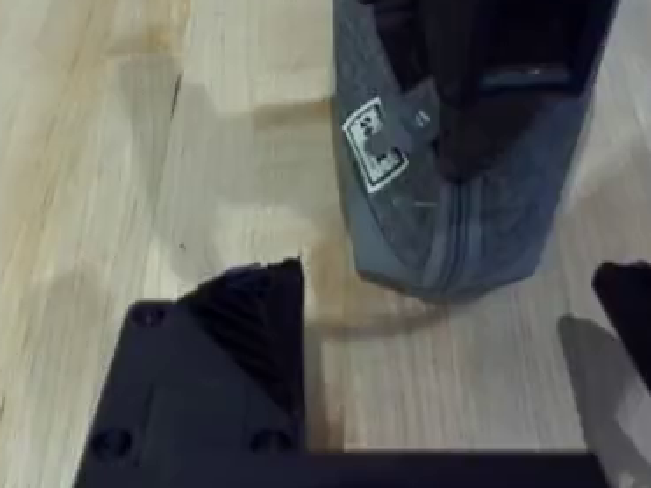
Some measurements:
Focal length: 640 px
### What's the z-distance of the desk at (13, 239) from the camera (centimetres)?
about 31.0 cm

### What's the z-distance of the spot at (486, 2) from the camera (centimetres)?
about 14.2 cm

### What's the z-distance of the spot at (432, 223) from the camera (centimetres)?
about 22.6 cm

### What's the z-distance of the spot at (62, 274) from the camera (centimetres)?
about 29.7 cm

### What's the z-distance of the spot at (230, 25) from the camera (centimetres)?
about 36.0 cm

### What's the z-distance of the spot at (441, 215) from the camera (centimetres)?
about 22.1 cm

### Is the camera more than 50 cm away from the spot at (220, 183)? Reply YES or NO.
NO

